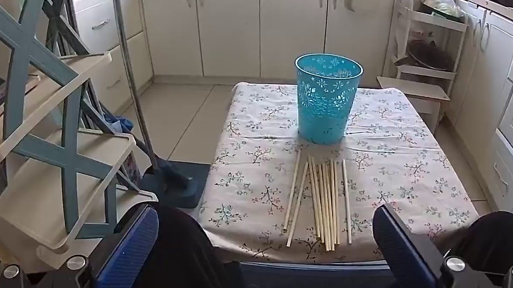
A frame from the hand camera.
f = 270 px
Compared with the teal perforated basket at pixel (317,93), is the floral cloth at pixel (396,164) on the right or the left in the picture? right
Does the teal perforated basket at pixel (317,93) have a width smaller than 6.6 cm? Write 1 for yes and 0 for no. 0
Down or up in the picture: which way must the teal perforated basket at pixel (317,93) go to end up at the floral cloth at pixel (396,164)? down
